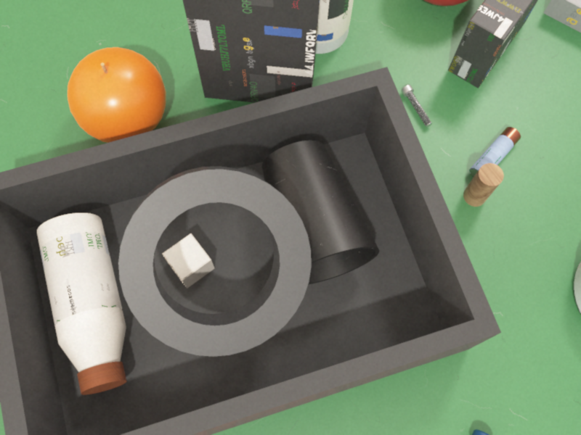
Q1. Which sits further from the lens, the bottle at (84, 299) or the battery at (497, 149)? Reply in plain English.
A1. Of the battery at (497, 149) and the bottle at (84, 299), the one sitting further away is the battery.

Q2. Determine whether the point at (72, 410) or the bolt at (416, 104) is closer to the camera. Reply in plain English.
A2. Comparing the point at (72, 410) with the bolt at (416, 104), the nearer to the camera is the point at (72, 410).

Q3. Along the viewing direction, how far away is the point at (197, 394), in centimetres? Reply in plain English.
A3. The distance between the camera and the point at (197, 394) comes out to 44.7 centimeters.

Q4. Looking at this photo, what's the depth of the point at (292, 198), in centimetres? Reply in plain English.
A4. The camera sees the point at (292, 198) at a depth of 43.3 centimeters.

